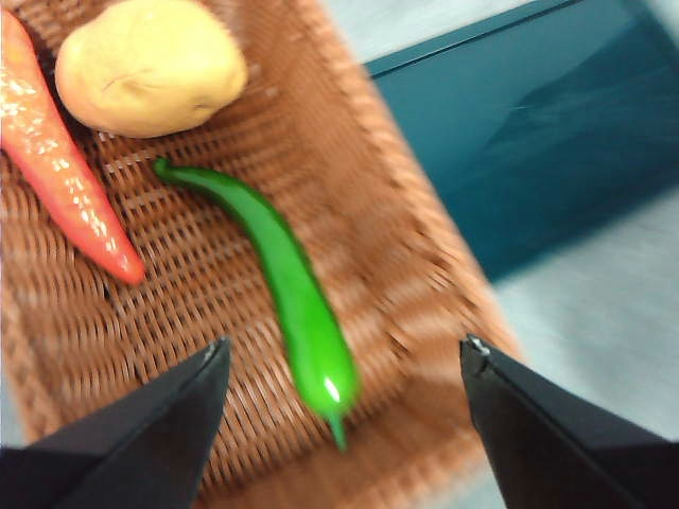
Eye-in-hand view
Is the gap between the camera and the glossy green pepper at <292, 280> smaller than 100 mm?
=> Nope
Tell me the distance from the camera to the brown wicker basket at <403, 266>.
=> About 246 mm
How far does the spot at pixel <403, 448> lie from the point of view of this shot?
=> About 213 mm
The spot at pixel <403, 181> is it farther from camera than the spot at pixel <654, 118>?
=> Nope
From this vantage point, how far off is the spot at pixel <514, 121>?
=> About 317 mm
quick q: the spot at pixel <63, 37> under 100 mm from the cam?
=> Nope
Check which of the spot at pixel <349, 264> and the spot at pixel <312, 488> is farther from the camera.
=> The spot at pixel <349, 264>
